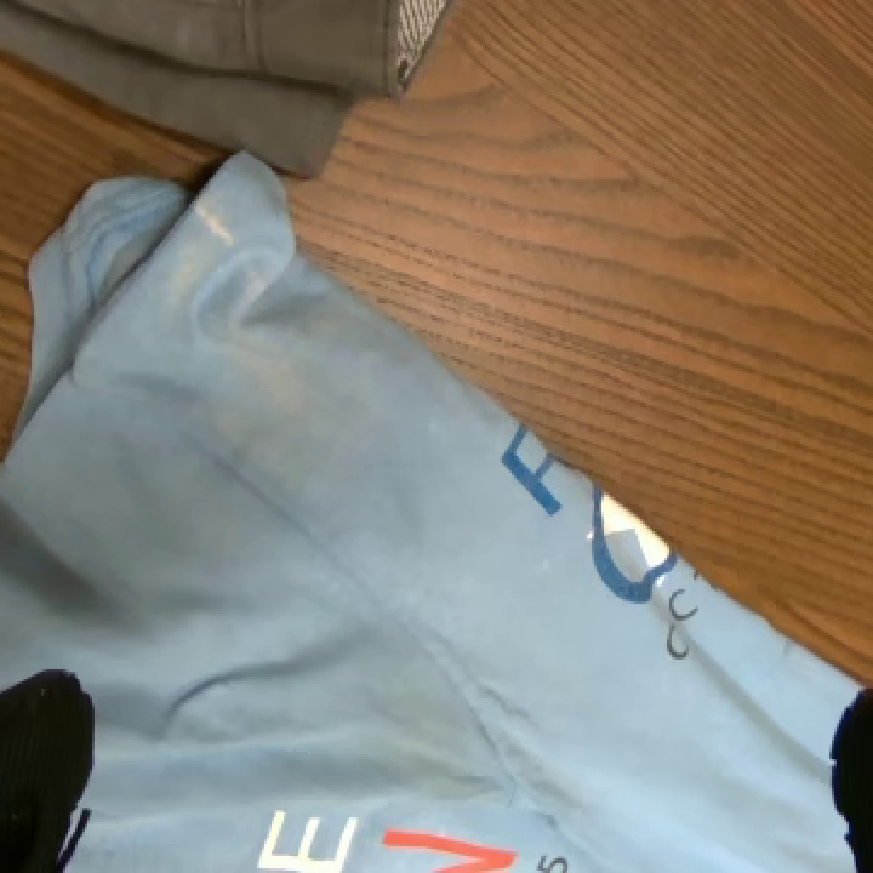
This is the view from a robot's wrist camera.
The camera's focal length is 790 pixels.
Left/right direction to push the grey garment @ <275, 120> to the cloth @ <420, 670>: right.
Considering only the image's vertical axis, the way the cloth @ <420, 670> lies from the grey garment @ <275, 120> is down.
